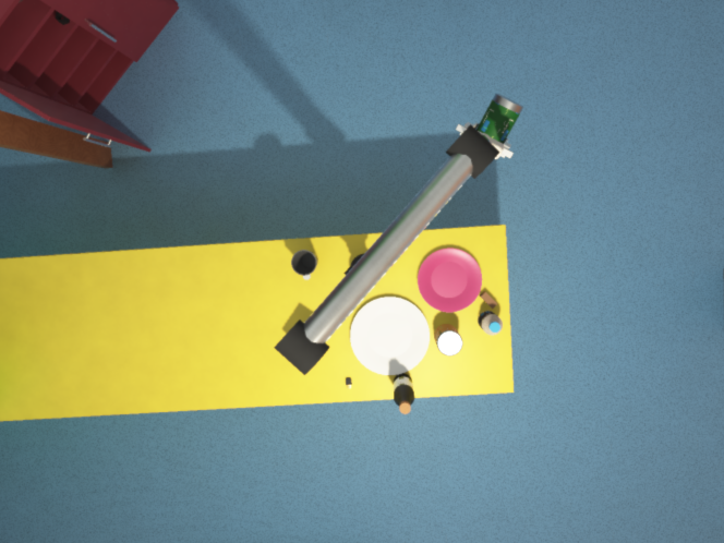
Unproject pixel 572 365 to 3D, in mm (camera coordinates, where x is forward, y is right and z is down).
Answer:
(2251, 913, 408)

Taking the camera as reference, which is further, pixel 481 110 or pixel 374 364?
pixel 481 110

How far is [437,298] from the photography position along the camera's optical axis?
1.58 m

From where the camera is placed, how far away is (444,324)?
158.2 centimetres

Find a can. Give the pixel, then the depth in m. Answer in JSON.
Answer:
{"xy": [447, 339], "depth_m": 1.487}

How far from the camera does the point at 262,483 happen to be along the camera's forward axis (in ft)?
7.78

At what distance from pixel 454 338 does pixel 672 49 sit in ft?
5.34

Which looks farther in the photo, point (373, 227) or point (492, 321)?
point (373, 227)

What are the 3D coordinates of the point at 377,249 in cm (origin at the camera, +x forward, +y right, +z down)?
(88.5, 2.7, -3.8)

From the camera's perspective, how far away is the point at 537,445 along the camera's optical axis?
228.9 cm

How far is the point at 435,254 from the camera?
61.43 inches

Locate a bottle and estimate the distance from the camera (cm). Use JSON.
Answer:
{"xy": [490, 322], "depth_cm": 148.3}

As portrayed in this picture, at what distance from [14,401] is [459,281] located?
1.45m

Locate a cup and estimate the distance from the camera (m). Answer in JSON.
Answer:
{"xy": [304, 262], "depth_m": 1.597}

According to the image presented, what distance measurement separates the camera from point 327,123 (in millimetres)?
2219

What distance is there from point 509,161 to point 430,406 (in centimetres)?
110.6

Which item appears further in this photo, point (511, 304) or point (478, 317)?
point (511, 304)

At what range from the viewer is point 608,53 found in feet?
7.00

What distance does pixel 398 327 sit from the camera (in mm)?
1599

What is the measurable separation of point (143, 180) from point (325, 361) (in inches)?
49.34
